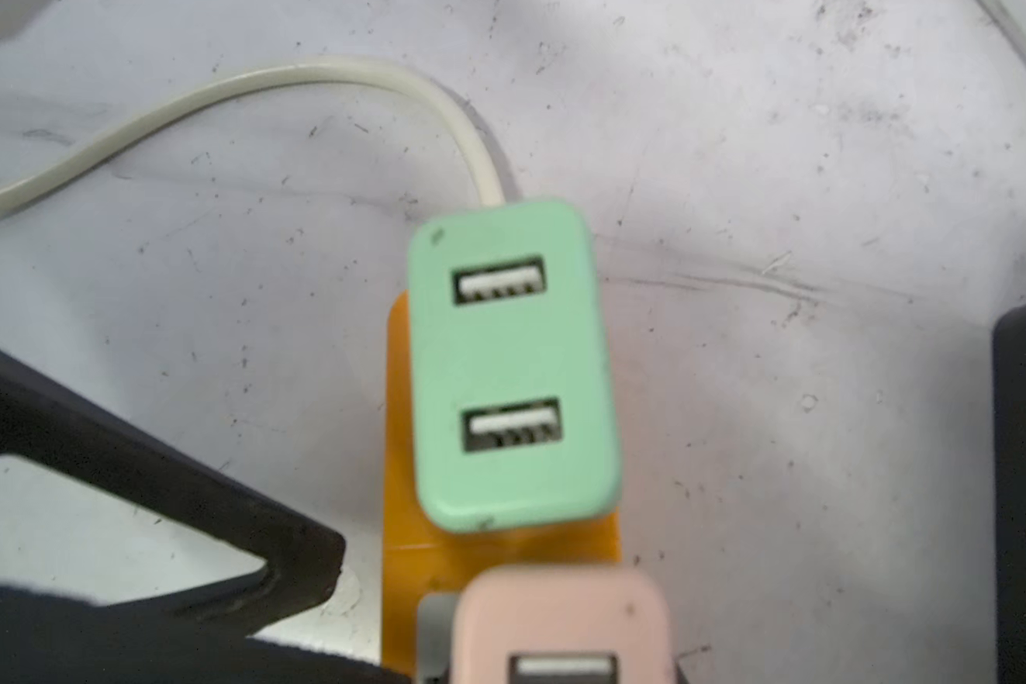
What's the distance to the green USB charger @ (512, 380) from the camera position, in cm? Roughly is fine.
6 cm
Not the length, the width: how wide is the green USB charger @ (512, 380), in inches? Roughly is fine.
1 in
